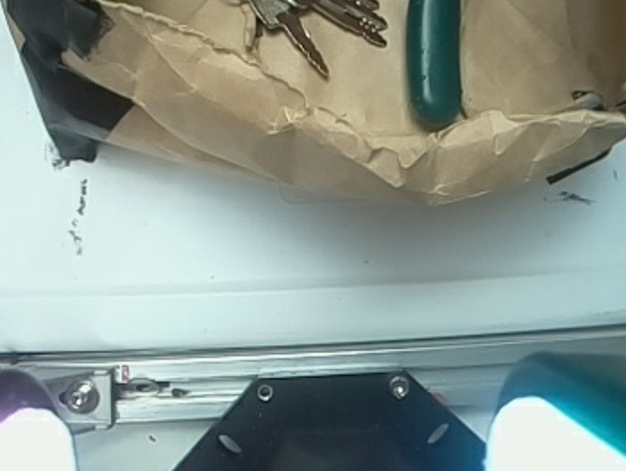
Operator: Which is more close to camera, the point at 269,34 or the point at 165,40?
Robot: Depth-wise, of the point at 269,34 and the point at 165,40, the nearer is the point at 165,40.
Operator: I want to know how far the point at 16,228 is from the camera. Roughly is fine.
Robot: The estimated depth of the point at 16,228 from the camera is 0.27 m.
Operator: Along the viewing direction, how far away is the white lid seen at 322,255? Roughly is fine.
Robot: Measured from the camera, the white lid seen at 322,255 is 0.28 m away.
Operator: Between the white lid seen at 322,255 and the point at 331,273, how far is it? Roughly is fine.
Robot: The actual distance between the point at 331,273 and the white lid seen at 322,255 is close to 0.01 m.
